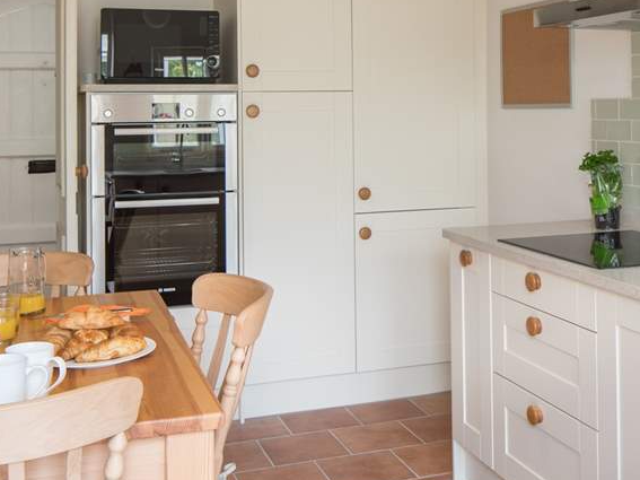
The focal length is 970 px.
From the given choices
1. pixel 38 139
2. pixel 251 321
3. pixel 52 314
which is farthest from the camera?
pixel 38 139

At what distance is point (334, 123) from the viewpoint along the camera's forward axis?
436 cm

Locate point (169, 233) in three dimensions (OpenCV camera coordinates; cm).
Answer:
(-63, -3, 417)

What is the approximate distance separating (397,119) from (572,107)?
0.94m

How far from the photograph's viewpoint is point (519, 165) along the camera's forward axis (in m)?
4.24

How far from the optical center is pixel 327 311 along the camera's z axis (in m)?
4.42

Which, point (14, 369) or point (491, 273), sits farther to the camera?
point (491, 273)

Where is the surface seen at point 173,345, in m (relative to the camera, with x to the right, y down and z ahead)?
(-0.34, 0.25, 2.32)

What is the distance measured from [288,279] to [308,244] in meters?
0.18

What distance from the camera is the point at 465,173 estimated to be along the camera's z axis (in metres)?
4.55

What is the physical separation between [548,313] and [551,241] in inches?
16.2

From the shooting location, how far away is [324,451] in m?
3.89

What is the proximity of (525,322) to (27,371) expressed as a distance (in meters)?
1.61

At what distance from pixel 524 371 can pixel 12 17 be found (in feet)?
17.0

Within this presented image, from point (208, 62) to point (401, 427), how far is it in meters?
1.76

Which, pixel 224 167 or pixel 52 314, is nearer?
pixel 52 314

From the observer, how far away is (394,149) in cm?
446

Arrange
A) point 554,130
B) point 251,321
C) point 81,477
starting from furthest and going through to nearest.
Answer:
point 554,130 → point 251,321 → point 81,477

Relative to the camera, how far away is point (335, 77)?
435 cm

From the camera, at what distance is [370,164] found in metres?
4.43

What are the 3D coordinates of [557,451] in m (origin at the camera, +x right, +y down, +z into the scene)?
(0.69, 0.61, 2.76)

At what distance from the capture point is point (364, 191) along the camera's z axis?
4.40 metres

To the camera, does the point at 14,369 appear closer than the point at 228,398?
Yes
